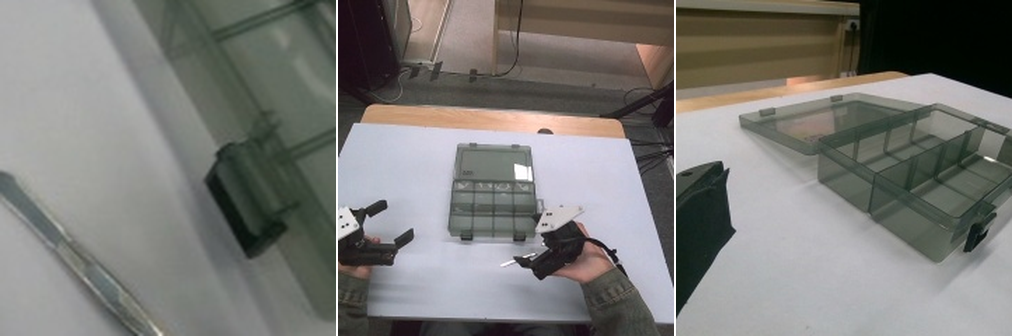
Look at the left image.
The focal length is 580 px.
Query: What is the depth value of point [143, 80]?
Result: roughly 0.188 m
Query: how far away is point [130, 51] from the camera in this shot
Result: roughly 0.192 m
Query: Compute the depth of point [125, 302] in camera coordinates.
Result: roughly 0.162 m
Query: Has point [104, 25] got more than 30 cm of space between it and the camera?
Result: no
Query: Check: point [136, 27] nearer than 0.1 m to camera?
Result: no
